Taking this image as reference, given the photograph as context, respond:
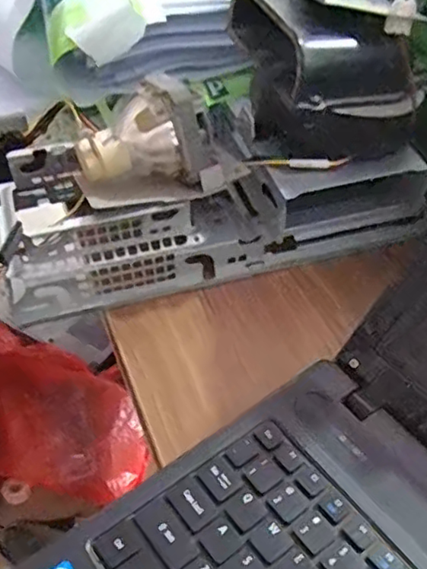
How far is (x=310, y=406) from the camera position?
0.323 meters

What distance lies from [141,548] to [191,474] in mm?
43

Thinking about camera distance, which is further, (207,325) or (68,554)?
(207,325)

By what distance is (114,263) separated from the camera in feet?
1.290

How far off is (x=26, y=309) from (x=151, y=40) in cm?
21.3

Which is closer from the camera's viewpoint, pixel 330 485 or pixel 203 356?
pixel 330 485

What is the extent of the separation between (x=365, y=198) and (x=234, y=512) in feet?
0.786

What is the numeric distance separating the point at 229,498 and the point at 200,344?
160mm

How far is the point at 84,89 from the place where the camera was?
47.4 cm

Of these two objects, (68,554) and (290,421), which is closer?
(68,554)

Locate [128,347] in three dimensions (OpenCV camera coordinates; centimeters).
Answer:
(-6.0, 4.4, 41.4)

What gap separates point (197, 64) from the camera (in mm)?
474

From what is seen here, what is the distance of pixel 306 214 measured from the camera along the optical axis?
16.33 inches

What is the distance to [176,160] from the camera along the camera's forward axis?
38.4cm

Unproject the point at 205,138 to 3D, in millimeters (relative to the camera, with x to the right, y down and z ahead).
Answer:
(-5, -91, 383)

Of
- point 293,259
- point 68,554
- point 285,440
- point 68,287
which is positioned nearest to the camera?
point 68,554

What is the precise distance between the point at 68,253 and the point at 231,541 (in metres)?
0.209

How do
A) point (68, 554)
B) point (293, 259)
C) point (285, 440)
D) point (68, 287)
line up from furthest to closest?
point (293, 259), point (68, 287), point (285, 440), point (68, 554)

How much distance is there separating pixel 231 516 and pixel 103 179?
8.55 inches

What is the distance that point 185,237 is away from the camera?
403 millimetres

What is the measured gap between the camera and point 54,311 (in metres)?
0.392

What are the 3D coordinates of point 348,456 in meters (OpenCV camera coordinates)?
(0.071, 0.091, 0.306)

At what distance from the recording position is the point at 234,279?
1.390ft
